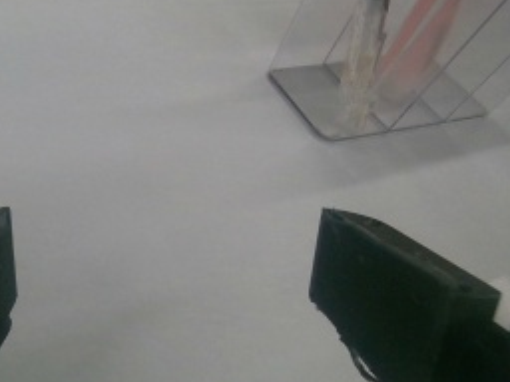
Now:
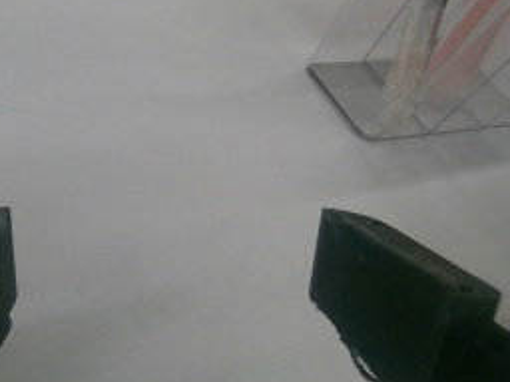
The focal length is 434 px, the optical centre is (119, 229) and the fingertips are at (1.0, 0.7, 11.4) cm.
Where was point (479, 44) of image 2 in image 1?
[430, 36]
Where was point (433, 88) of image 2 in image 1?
[387, 85]
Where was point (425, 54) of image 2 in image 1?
[374, 52]
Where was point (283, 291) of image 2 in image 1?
[270, 296]
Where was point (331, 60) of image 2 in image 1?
[291, 65]
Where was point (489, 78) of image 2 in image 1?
[442, 70]
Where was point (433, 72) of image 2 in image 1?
[383, 69]
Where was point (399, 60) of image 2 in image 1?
[349, 63]
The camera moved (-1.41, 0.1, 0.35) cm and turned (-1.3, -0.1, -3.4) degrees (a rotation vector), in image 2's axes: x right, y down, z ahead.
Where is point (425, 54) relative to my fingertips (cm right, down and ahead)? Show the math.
In image 1: (374, 52)
Lens distortion: small
With the camera's turn undone = (374, 52) rotated by (1.3, 0.1, 3.4) degrees = (388, 56)
Parallax in x = 388 − 425 = -37 px
Pixels from centre = 388 − 119 = 269 px
Depth = (focal length × move right − pixels from centre × move ahead) / parallax = (434 × (-1.41) − 269 × 0.35) / (-37) = (-611.94 − 94.15) / (-37) = -706.09 / (-37) = 19.1 cm
Right of the camera ≈ 13.6 cm
Down from the camera ≈ -7.8 cm
Offset = (right, down, depth) − fingertips = (13.6, -7.8, 19.1) − (1.0, 0.7, 11.4) = (12.6, -8.5, 7.7) cm
Between the fingers? no
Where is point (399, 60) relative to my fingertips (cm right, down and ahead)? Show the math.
In image 1: (349, 63)
Lens distortion: small
With the camera's turn undone = (349, 63) rotated by (1.3, 0.1, 3.4) degrees = (362, 66)
Parallax in x = 362 − 399 = -37 px
Pixels from centre = 362 − 119 = 243 px
Depth = (focal length × move right − pixels from centre × move ahead) / parallax = (434 × (-1.41) − 243 × 0.35) / (-37) = (-611.94 − 85.05) / (-37) = -696.99 / (-37) = 18.8 cm
Right of the camera ≈ 12.3 cm
Down from the camera ≈ -7.4 cm
Offset = (right, down, depth) − fingertips = (12.3, -7.4, 18.8) − (1.0, 0.7, 11.4) = (11.3, -8.1, 7.4) cm
Between the fingers? no
